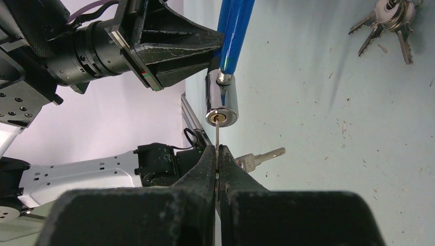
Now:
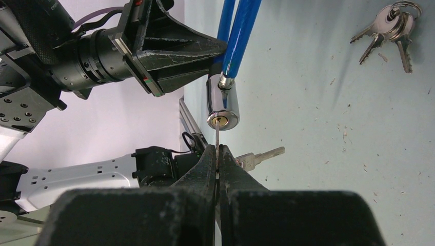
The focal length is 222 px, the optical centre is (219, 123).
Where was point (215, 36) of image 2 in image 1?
[215, 28]
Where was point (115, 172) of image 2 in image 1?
[117, 169]
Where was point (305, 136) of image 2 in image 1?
[304, 131]
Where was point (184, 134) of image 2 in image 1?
[186, 130]
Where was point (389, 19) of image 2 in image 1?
[388, 7]
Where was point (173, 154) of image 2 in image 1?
[175, 150]
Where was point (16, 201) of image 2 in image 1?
[19, 197]
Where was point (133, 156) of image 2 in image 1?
[135, 152]
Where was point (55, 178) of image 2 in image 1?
[58, 174]
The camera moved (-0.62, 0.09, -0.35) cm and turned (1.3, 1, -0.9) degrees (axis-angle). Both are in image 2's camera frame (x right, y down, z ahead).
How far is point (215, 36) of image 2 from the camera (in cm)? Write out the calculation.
Match in image 1: (215, 28)
Lens distortion: small
With the camera's turn undone = (215, 28) rotated by (-1.3, -1, 0.9) degrees = (213, 34)
Parallax in x = 213 - 215 = -2 px, too small to triangulate
Depth by eye ~ 37.5 cm
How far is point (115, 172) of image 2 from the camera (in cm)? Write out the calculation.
Match in image 1: (117, 169)
Lens distortion: small
With the camera's turn undone = (117, 169) rotated by (-1.3, -1, 0.9) degrees = (111, 173)
Parallax in x = 111 - 115 = -4 px, too small to triangulate
Depth by eye ~ 41.9 cm
